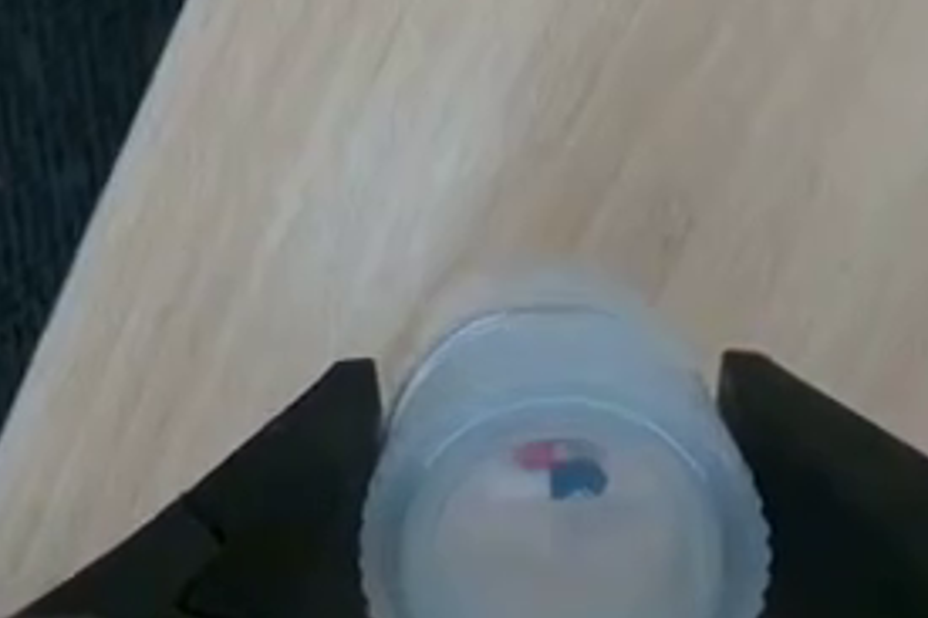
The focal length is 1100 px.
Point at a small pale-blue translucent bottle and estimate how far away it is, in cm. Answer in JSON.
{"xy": [558, 545], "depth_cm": 8.2}
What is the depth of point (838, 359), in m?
0.150
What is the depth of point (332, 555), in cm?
7.6
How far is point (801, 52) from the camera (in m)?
0.152
